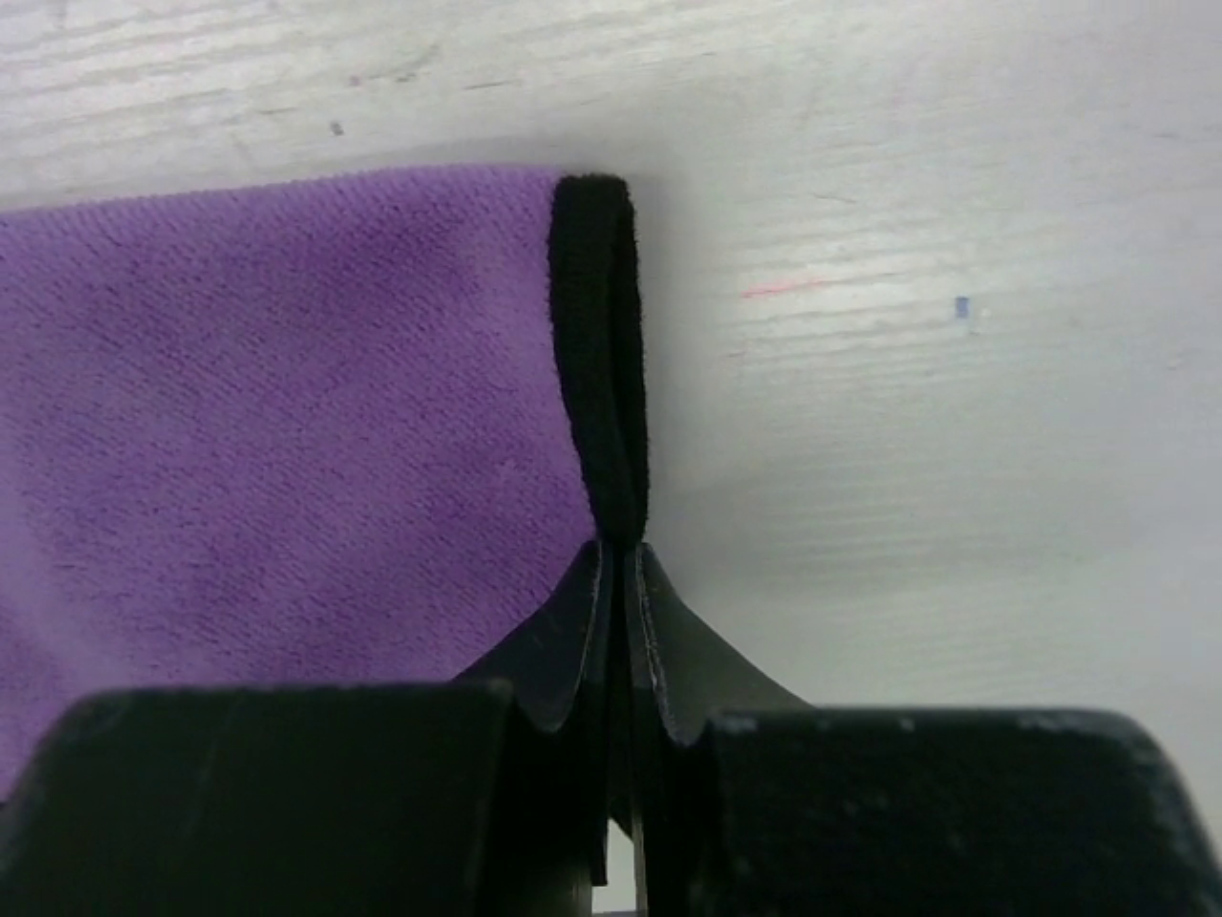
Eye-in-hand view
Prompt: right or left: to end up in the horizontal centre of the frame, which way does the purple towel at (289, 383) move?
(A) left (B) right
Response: B

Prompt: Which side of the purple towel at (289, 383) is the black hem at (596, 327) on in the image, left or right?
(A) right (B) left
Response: A

